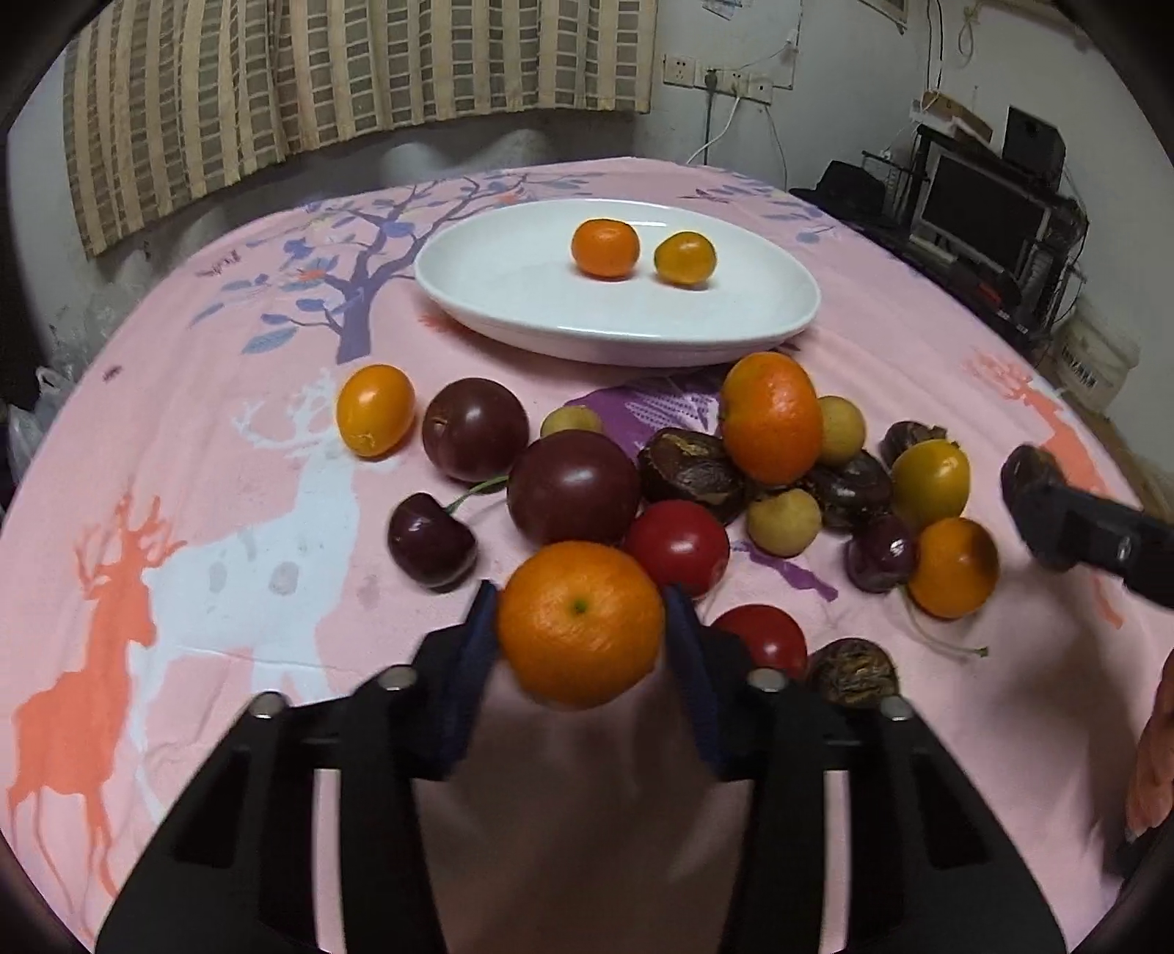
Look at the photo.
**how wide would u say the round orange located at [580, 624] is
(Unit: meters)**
It's about 0.041 meters across.

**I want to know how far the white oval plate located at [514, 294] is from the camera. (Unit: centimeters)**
That's 26.4 centimeters.

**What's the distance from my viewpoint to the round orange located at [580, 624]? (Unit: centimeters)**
9.9 centimeters or so.

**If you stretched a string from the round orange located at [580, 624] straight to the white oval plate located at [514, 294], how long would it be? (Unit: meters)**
Close to 0.227 meters.

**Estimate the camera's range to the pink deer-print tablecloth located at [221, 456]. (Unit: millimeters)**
Approximately 173 millimeters.

